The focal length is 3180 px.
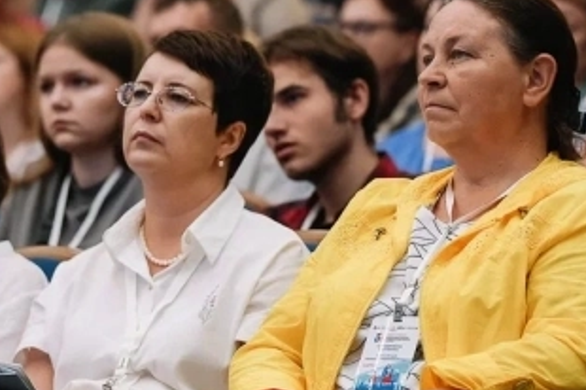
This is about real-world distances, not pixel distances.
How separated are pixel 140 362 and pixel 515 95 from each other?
798 mm

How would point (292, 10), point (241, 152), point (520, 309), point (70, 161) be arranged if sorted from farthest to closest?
point (292, 10) → point (70, 161) → point (241, 152) → point (520, 309)

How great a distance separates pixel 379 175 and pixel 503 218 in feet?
5.65

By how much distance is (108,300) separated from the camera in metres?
5.64

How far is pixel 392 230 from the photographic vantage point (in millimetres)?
5277

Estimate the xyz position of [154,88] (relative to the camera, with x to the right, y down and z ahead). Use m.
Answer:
(-0.25, -0.19, 5.76)

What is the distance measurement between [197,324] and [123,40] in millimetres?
1831

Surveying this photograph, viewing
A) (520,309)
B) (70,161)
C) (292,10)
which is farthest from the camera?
(292,10)

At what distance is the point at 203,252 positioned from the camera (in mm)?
5557

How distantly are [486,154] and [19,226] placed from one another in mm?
2190

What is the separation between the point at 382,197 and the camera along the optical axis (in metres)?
5.43

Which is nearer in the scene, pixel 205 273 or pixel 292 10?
pixel 205 273

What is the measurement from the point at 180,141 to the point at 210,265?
259 mm

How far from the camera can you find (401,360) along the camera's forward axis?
4.99 metres

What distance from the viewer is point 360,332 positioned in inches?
201

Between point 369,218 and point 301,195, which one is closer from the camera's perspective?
point 369,218

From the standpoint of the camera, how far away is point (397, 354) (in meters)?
5.00

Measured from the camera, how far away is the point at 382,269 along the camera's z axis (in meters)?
5.15

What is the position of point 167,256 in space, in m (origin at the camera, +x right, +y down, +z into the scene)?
(-0.22, 0.11, 5.68)

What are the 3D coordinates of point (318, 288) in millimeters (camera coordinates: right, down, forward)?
(42, 154, 5247)

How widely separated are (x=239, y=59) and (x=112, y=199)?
1.19 m

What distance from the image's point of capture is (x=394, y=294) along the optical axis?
5.12 meters
